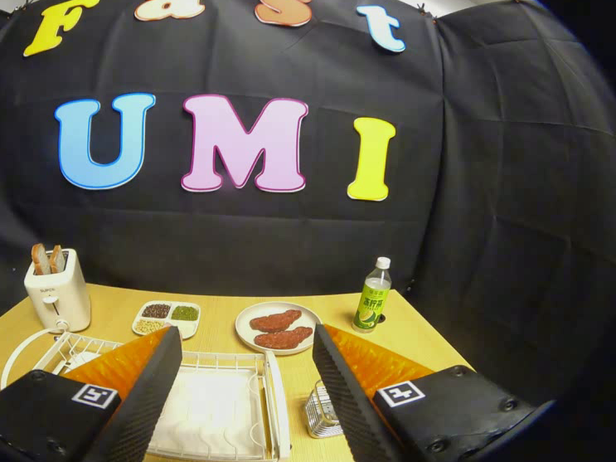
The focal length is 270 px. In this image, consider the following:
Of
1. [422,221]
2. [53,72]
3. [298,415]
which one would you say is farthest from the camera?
[422,221]

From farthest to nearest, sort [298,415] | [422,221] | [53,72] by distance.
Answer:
[422,221], [53,72], [298,415]

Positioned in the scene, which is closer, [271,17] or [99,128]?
[99,128]

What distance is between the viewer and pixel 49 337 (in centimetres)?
34.6

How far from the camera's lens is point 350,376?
0.309 ft

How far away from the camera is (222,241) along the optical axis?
73.6cm

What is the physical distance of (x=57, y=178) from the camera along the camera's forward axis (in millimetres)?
510

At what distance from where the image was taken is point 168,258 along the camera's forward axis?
697mm

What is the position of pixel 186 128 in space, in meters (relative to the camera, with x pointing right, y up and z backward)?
(-0.306, 0.308, -0.611)

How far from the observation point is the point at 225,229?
2.388ft

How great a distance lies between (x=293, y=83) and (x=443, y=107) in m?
0.62

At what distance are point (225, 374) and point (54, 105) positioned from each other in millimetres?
922

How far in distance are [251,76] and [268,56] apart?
0.314 ft

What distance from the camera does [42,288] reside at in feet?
1.08

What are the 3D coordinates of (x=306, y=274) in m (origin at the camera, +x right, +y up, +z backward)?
(-0.002, -0.157, -0.857)

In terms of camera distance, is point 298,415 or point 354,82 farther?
point 354,82

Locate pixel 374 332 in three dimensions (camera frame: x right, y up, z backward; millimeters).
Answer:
(175, -285, -622)

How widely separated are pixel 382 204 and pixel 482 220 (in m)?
0.39

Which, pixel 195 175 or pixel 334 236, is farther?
pixel 334 236

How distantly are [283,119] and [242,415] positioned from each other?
0.79 meters

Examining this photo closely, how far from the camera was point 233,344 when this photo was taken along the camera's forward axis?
1.722 feet

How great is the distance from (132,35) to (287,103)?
0.54m

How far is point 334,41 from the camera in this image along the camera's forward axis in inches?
26.35
